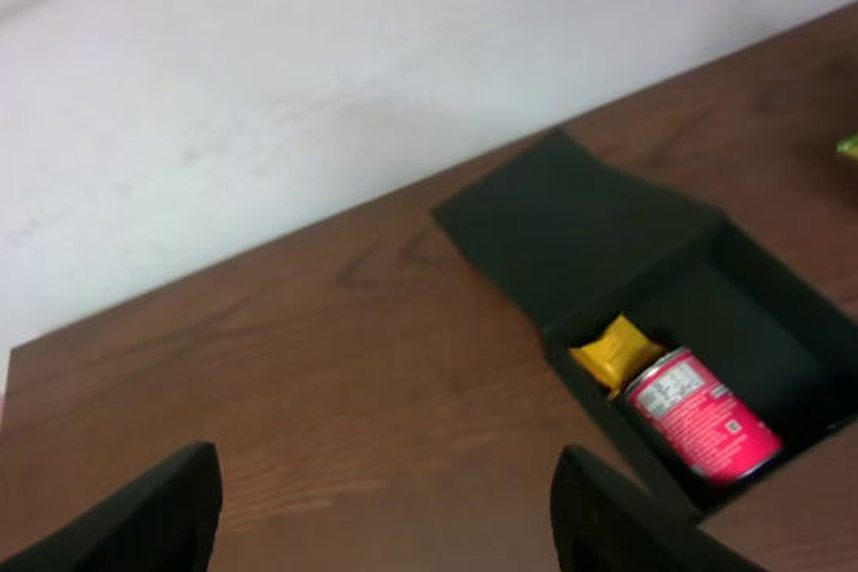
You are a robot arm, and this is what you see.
Operator: Next: the yellow-orange snack packet at (617, 356) or the red can, which is closer to the camera?
Robot: The red can is the nearer one.
Operator: I'm curious how wide the red can is. Report lengths in meters.
Robot: 0.063 metres, roughly.
